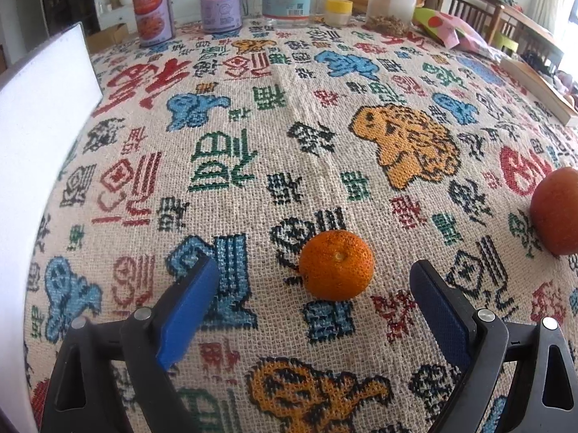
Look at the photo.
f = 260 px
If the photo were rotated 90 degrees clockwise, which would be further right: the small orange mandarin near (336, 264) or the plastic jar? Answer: the plastic jar
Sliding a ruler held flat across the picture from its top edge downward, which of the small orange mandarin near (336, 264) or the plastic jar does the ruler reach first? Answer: the plastic jar
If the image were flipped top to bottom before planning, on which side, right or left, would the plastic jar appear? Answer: right
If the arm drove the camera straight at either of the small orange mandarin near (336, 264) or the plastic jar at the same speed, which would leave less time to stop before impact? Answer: the small orange mandarin
